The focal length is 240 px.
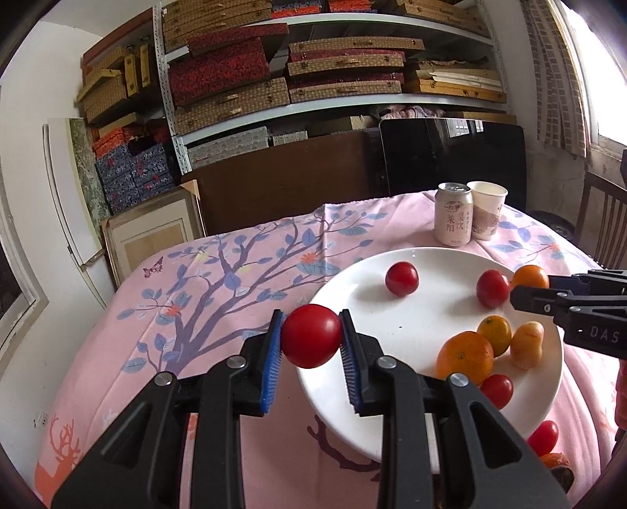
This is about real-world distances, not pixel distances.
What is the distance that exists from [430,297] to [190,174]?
3.708 feet

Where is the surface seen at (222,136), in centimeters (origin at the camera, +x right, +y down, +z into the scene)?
(-42.2, -58.6, 100.6)

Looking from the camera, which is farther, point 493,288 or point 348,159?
point 348,159

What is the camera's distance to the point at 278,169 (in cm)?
102.7

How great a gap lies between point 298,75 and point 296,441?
1.182 m

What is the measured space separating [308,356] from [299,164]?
1.034m

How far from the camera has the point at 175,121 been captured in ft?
2.849

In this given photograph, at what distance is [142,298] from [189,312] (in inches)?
5.55

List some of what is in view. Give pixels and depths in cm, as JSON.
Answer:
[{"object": "white plate", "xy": [392, 325], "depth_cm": 22.9}, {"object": "red plum", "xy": [311, 335], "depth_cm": 9.9}]

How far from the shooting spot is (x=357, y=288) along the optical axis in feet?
0.889

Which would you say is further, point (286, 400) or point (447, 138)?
point (447, 138)

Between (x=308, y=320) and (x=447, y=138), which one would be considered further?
(x=447, y=138)

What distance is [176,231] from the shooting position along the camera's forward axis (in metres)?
1.020

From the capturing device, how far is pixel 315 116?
42.40 inches

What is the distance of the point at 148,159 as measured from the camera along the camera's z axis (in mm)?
996

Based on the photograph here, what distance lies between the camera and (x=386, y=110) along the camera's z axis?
1011 millimetres

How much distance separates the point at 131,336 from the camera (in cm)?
27.5

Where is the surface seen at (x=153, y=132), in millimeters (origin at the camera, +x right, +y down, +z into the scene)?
(-931, -749, 1065)
